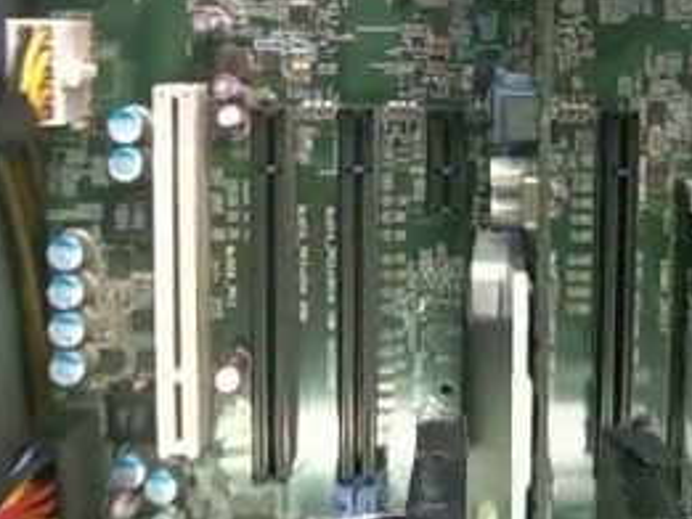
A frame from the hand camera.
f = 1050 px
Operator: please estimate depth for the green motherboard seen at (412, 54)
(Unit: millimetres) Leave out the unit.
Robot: 245
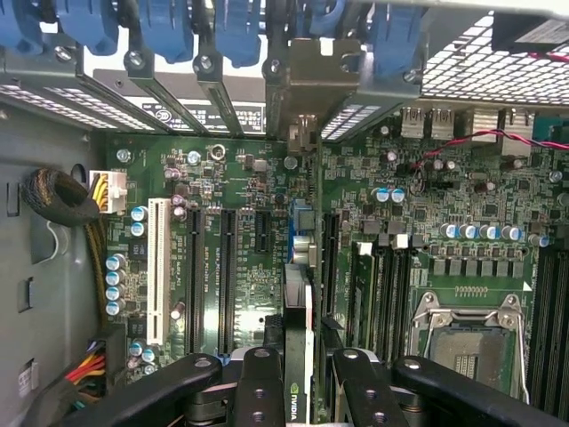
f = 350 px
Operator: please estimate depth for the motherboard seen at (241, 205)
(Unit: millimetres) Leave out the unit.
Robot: 214
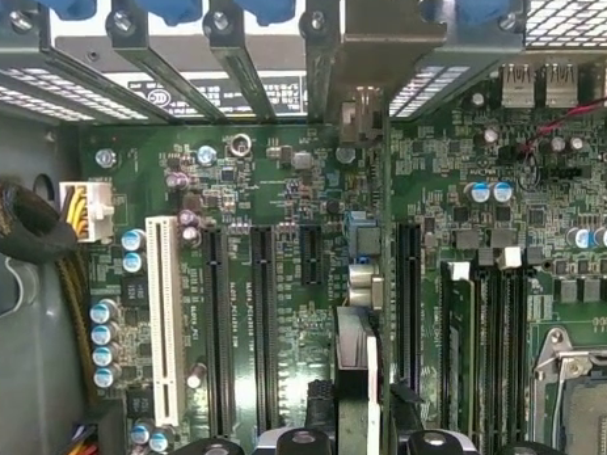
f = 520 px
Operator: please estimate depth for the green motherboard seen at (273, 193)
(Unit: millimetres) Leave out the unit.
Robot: 220
